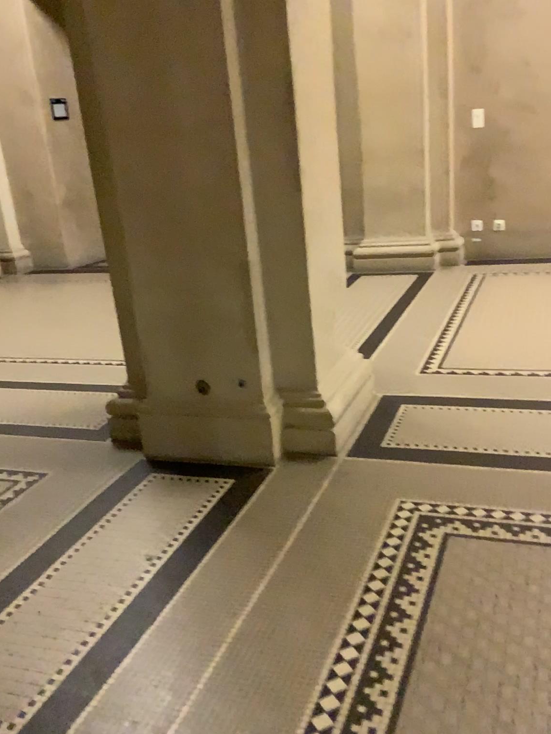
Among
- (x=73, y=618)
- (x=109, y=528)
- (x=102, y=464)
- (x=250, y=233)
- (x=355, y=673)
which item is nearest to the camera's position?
(x=355, y=673)

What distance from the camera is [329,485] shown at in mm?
2899

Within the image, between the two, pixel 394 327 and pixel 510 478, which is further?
pixel 394 327

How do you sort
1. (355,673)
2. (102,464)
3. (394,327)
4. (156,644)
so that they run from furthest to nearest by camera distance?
(394,327) > (102,464) > (156,644) > (355,673)

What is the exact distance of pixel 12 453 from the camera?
3551 mm

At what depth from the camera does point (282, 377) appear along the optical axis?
125 inches

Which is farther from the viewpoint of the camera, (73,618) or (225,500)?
(225,500)

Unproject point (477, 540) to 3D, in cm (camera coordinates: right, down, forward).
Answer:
(65, 56, 245)

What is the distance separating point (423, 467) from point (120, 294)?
1422mm

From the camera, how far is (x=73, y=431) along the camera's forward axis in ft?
12.2

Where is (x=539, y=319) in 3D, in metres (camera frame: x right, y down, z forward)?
(1.61, -0.29, 4.63)

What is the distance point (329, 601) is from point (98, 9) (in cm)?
227

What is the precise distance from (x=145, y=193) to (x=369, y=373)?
4.56 feet

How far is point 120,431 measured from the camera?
3.49 metres

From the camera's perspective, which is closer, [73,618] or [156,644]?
[156,644]

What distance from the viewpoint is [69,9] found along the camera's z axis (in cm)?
310

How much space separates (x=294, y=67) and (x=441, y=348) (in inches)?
75.9

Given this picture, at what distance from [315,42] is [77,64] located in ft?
3.24

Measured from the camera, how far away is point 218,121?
2.80m

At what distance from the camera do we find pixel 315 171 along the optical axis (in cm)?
306

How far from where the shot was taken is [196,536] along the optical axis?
2635mm

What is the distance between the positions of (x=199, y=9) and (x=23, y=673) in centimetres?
219

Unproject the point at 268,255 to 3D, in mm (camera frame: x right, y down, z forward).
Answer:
(-27, -447, 3061)
